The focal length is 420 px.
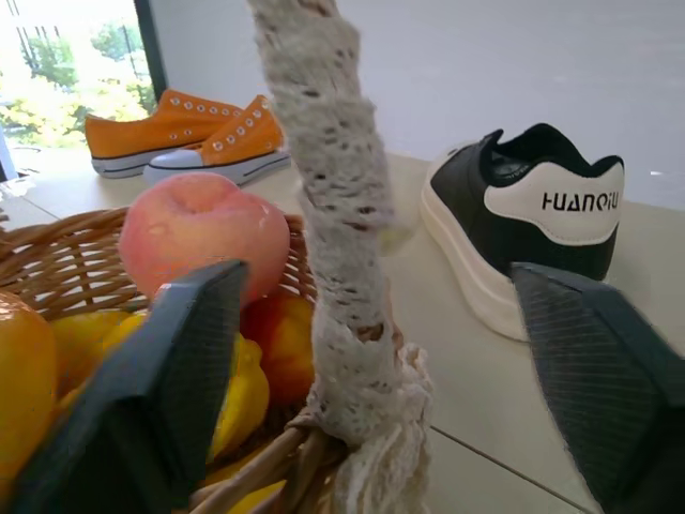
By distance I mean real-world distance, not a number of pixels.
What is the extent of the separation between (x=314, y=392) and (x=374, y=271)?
0.037 metres

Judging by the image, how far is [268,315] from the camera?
20.9cm

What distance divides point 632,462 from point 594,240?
220 mm

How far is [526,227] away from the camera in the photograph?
10.00 inches

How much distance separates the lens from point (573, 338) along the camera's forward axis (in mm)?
76

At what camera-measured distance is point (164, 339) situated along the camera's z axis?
64mm

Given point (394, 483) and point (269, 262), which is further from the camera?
point (269, 262)

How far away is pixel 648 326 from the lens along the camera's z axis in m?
0.066

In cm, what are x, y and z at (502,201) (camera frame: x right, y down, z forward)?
(10.4, -3.4, 26.4)

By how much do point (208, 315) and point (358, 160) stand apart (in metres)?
0.040

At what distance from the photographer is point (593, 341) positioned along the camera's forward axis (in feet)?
0.229

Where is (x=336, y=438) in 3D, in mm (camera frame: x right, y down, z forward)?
(0, 44, 102)

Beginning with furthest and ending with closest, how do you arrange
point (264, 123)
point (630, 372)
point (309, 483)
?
point (264, 123), point (309, 483), point (630, 372)

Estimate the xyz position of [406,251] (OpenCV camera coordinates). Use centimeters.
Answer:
(6.4, -0.4, 39.1)

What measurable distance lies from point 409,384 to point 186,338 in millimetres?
61

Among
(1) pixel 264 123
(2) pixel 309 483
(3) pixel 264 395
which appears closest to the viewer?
(2) pixel 309 483

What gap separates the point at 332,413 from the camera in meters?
0.099

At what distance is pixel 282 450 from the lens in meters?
0.097

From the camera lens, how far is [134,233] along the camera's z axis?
18.4 cm

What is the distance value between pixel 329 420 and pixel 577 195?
209 millimetres

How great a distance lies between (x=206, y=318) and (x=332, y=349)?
3.0 centimetres

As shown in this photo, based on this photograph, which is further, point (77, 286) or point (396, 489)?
point (77, 286)

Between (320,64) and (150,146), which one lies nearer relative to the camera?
(320,64)
